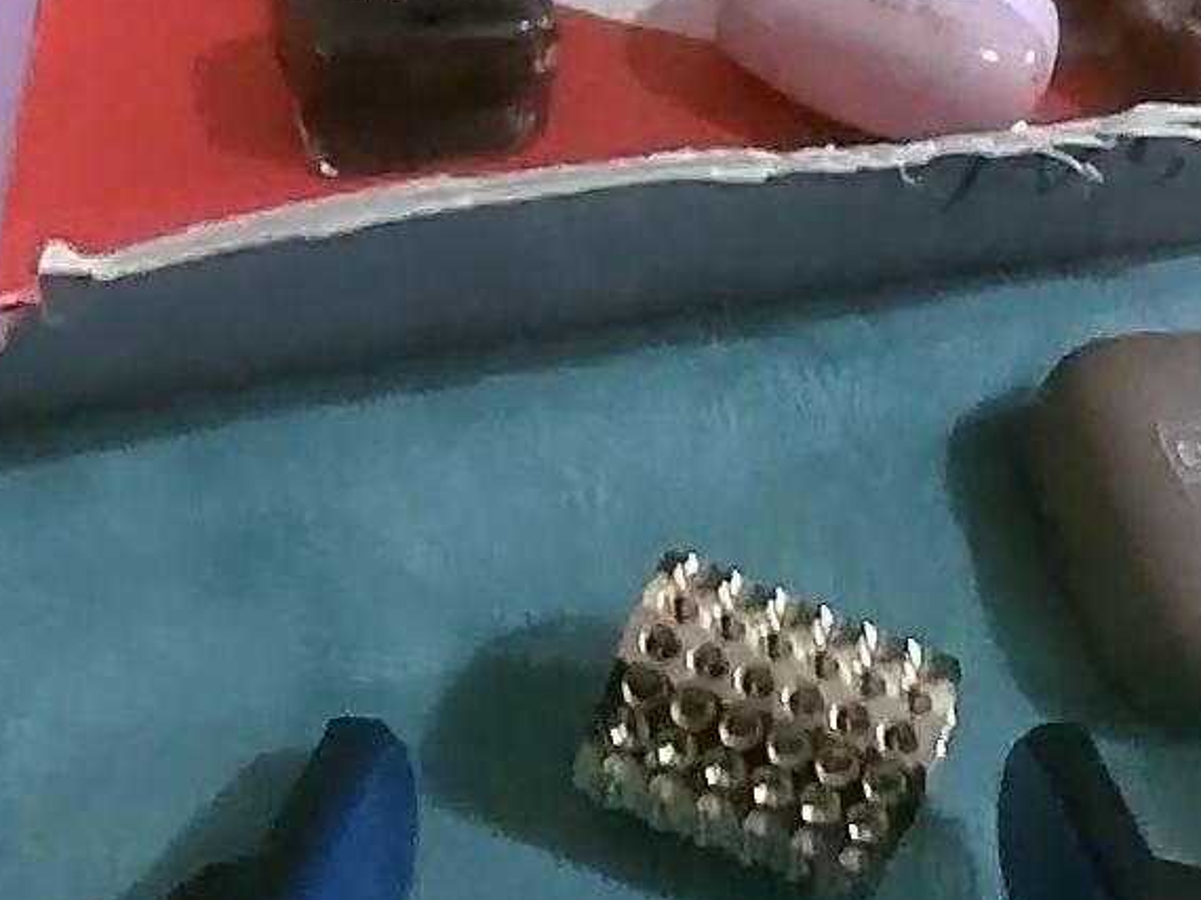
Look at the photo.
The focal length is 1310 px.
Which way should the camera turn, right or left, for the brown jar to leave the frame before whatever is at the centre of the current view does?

left

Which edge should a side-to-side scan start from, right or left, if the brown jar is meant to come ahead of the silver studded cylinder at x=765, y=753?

right

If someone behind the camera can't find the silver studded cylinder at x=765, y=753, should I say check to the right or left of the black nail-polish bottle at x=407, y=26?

right

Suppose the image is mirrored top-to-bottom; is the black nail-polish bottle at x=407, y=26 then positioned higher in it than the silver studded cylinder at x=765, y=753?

no

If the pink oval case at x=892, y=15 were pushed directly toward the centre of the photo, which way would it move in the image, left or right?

left

